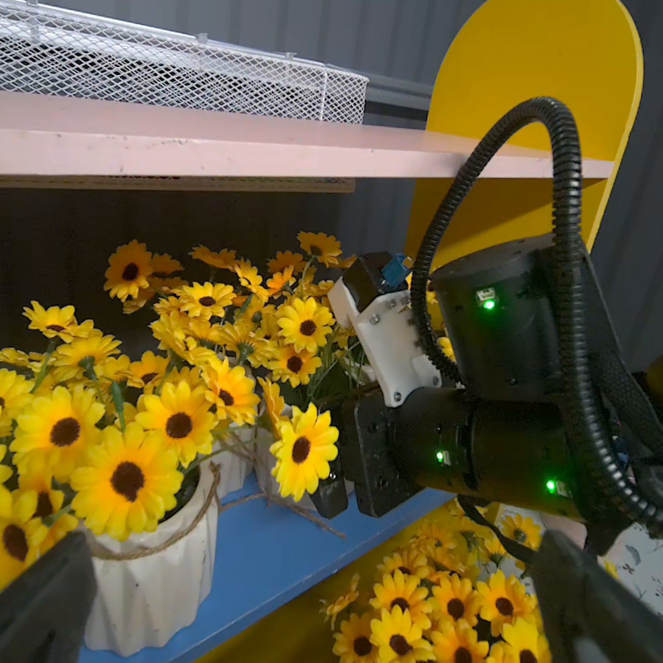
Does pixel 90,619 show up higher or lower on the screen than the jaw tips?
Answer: In the picture, pixel 90,619 appears lower than the jaw tips.
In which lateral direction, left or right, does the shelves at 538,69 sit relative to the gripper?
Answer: For the shelves at 538,69, it's right.
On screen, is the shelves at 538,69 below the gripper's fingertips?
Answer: No.
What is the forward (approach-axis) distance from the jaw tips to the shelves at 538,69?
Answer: That'd be 0.379 m.
